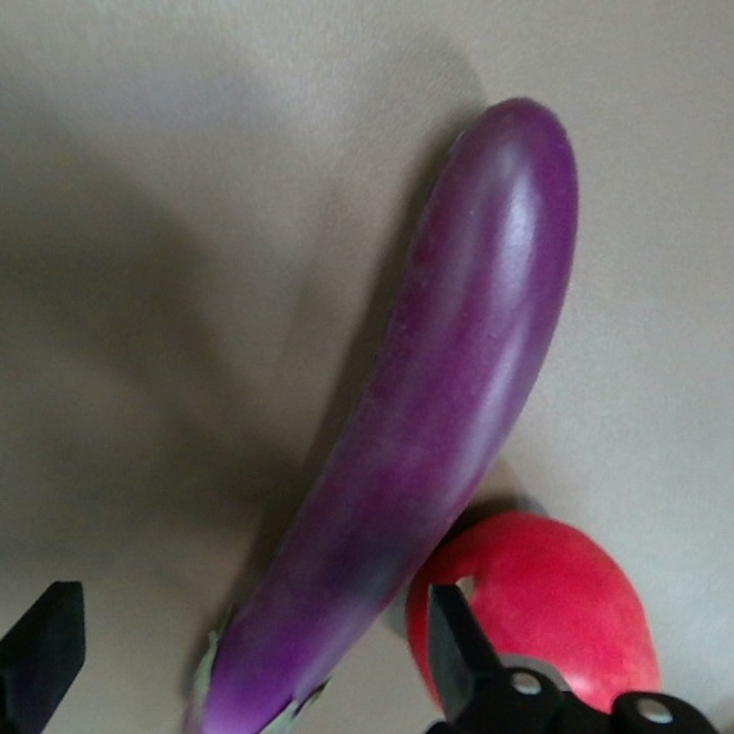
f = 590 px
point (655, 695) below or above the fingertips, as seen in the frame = below
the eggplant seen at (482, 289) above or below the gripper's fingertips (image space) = above
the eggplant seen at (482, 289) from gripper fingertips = 10.2 cm
